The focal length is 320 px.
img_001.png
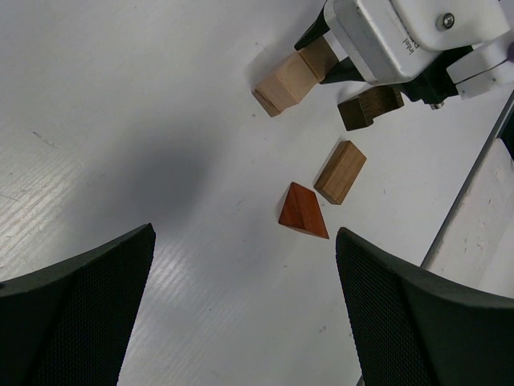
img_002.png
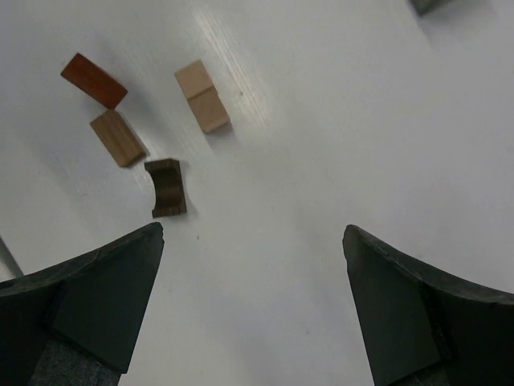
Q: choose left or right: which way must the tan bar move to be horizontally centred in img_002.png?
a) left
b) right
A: b
